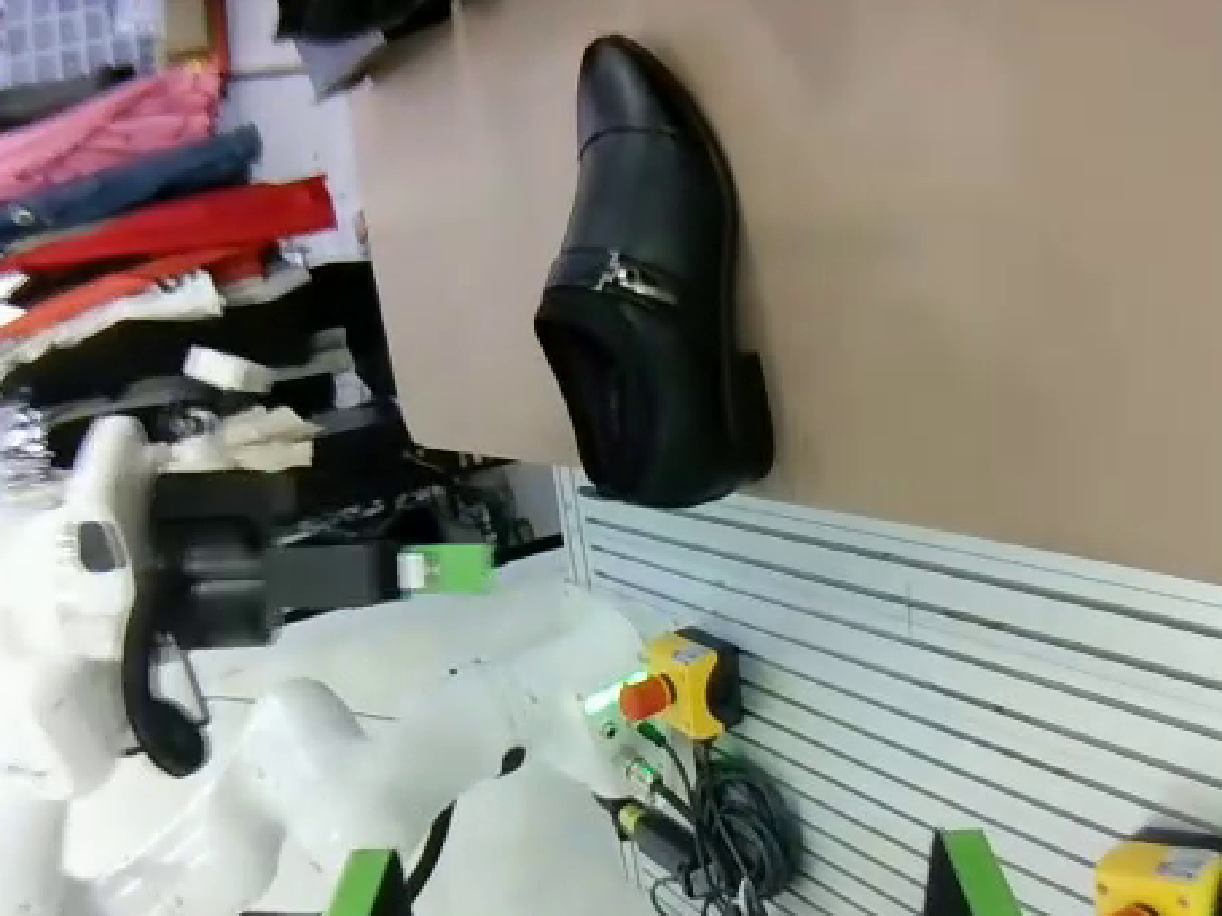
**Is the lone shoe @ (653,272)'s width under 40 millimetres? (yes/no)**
no

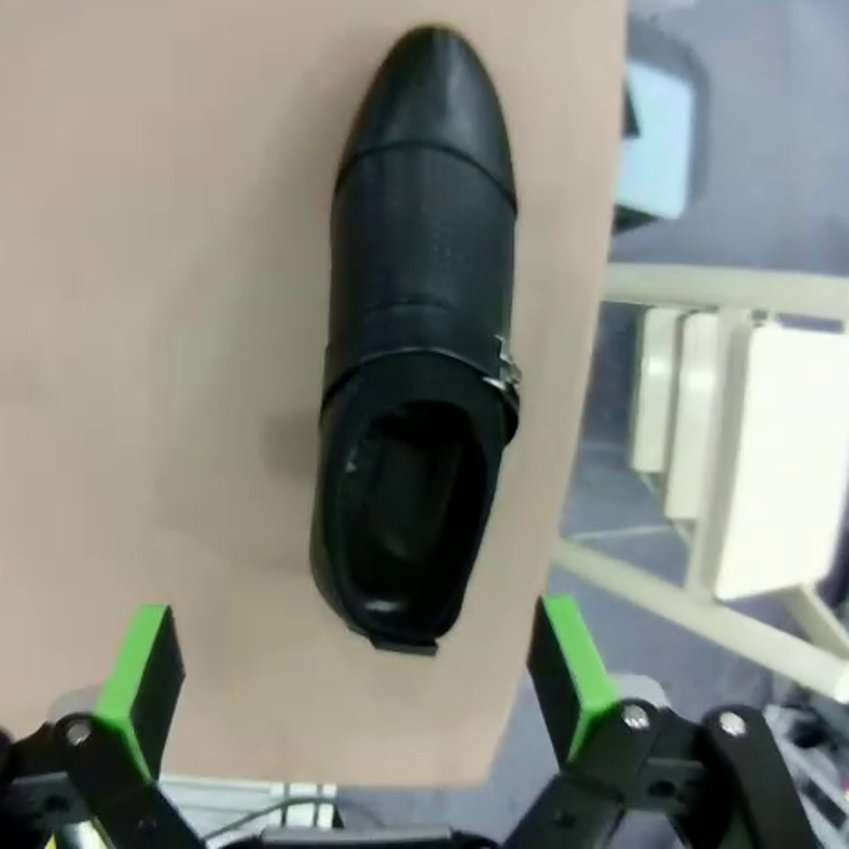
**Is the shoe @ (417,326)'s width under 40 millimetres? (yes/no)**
no

